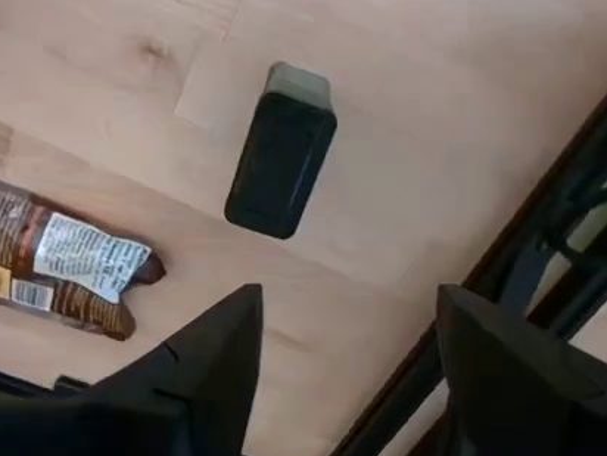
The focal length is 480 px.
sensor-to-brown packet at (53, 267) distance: 28.5cm
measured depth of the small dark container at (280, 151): 18.5cm
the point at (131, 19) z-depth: 23.7cm
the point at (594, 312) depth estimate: 29.1cm
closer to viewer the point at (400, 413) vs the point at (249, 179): The point at (249, 179)
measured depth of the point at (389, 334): 32.6cm
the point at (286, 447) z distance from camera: 37.9cm
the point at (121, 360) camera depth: 34.0cm
